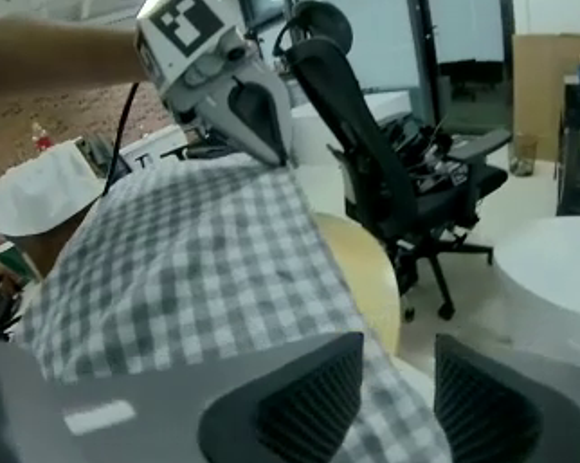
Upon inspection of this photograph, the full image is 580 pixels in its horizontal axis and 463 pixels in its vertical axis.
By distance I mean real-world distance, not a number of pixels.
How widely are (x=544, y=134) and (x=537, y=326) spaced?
5.909 feet

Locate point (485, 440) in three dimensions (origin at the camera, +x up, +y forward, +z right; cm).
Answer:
(-7.2, 6.2, 5.5)

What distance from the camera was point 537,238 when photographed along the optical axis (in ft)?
1.774

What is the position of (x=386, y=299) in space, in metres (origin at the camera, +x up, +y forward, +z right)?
(-0.094, 0.346, 0.123)

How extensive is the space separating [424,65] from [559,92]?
4.358 feet

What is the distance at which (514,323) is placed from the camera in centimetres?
57.8

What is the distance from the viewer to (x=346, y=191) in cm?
95.4

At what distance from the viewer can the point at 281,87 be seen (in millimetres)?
284

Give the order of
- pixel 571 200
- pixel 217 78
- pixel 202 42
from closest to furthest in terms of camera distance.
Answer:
pixel 202 42 < pixel 217 78 < pixel 571 200

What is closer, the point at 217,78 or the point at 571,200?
the point at 217,78

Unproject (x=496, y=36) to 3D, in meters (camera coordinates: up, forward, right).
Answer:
(1.666, 1.471, 1.580)

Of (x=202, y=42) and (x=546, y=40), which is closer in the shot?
(x=202, y=42)

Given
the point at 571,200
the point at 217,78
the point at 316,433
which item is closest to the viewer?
the point at 316,433

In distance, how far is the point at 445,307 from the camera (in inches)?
37.09

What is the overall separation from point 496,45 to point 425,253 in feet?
6.764

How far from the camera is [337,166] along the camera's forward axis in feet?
8.921

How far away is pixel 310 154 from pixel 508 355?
297.4 centimetres

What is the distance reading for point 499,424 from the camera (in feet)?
0.183

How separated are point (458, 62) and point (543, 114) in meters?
0.998

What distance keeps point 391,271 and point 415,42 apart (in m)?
2.628

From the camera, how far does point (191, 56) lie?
0.228 metres

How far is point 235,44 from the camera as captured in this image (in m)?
0.240

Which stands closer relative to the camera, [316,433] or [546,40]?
[316,433]
